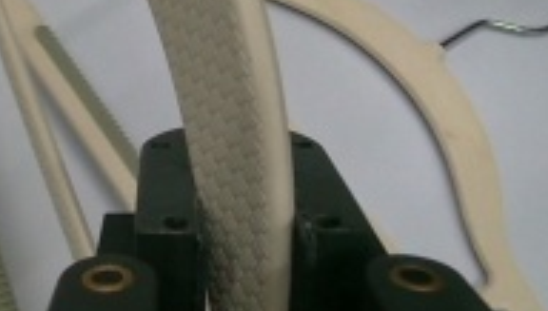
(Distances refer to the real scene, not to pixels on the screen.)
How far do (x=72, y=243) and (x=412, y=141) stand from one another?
0.388 feet

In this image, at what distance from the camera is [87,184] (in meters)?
0.180

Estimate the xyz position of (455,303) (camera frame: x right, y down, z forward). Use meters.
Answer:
(0.019, 0.016, 0.071)

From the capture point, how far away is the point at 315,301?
7.8 centimetres

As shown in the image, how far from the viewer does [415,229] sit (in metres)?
0.205

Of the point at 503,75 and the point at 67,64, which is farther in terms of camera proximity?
the point at 503,75

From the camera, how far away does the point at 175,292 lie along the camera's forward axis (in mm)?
79

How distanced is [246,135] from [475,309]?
0.031 meters

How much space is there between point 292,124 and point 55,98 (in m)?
0.078

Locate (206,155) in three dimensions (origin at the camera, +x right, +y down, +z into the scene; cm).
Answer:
(-0.9, 0.0, 8.2)

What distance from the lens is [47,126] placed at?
0.603 feet

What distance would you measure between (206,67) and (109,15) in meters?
0.147

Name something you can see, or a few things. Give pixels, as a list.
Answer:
- raised hanger (206, 47)

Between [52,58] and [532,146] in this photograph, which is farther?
[532,146]

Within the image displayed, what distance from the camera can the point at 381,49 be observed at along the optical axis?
0.231 meters

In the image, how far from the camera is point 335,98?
0.220 metres

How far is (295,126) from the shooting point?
0.210 metres
